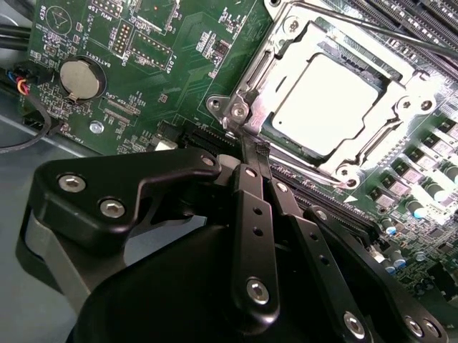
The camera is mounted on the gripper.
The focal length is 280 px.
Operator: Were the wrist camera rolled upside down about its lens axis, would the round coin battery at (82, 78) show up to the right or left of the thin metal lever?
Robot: Right
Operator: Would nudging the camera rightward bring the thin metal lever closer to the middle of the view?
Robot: Yes
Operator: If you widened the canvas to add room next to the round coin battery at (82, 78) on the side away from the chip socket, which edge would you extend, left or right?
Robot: Left
